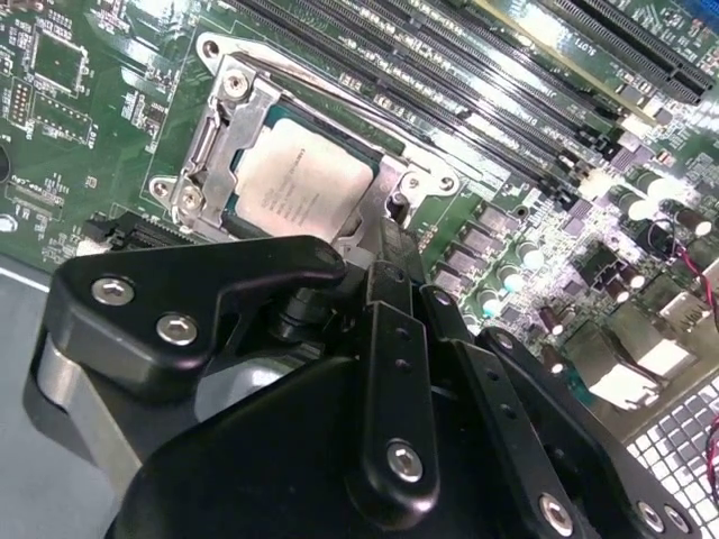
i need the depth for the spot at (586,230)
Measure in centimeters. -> 17.7 centimeters.
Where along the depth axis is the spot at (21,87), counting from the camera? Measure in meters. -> 0.156 meters.
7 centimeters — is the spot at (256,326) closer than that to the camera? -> No.
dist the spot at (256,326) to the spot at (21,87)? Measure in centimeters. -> 13.2 centimeters.
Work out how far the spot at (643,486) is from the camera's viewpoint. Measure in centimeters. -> 8.5 centimeters.
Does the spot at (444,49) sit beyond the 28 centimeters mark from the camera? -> No.
